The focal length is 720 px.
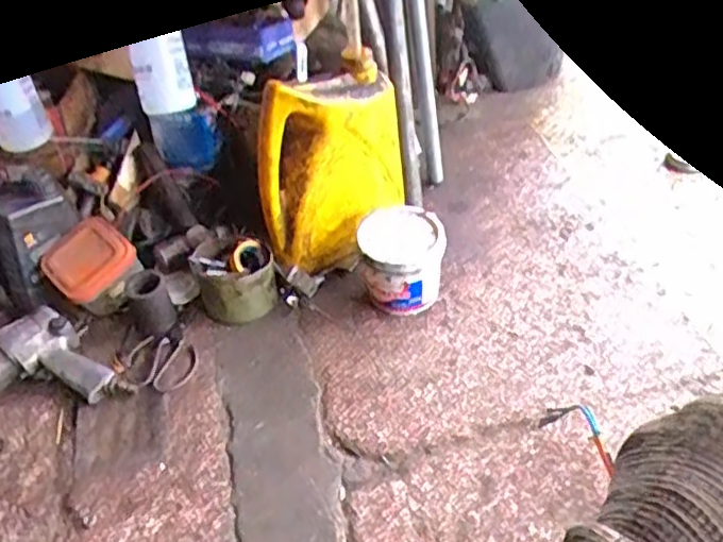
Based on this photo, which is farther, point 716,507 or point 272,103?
point 272,103

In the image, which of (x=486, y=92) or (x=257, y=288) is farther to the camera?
(x=486, y=92)

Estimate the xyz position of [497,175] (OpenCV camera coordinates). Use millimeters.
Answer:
(252, -177, 1339)

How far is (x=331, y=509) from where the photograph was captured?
0.837m

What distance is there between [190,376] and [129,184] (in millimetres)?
414

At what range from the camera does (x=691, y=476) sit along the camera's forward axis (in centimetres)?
21.1

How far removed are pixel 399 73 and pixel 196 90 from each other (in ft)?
1.093

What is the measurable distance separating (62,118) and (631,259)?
994 millimetres

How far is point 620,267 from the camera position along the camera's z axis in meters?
1.113

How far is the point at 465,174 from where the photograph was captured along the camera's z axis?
134.7cm

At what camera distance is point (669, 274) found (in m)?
1.092

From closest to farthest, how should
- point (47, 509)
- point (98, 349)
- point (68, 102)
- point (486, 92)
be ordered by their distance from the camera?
point (47, 509) → point (98, 349) → point (68, 102) → point (486, 92)

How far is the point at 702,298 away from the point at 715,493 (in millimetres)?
929

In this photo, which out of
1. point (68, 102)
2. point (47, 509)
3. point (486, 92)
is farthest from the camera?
point (486, 92)

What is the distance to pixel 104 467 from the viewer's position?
93.5cm

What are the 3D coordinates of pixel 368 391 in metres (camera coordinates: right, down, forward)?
(0.009, 0.161, 0.965)

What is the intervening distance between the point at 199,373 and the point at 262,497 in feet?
0.742

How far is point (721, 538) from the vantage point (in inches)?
7.89

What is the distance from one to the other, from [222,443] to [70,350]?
324 millimetres

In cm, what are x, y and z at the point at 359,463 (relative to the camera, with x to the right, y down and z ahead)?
(-0.2, 23.5, 88.0)

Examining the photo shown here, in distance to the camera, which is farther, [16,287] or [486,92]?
[486,92]

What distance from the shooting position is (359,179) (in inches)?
43.71

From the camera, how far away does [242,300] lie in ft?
3.480
